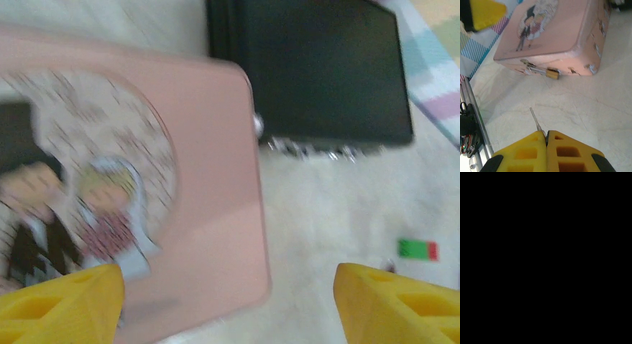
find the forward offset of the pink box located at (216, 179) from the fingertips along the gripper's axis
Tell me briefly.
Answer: About 10.3 centimetres.
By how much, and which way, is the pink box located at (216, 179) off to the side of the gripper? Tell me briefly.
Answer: For the pink box located at (216, 179): 0.7 centimetres left.
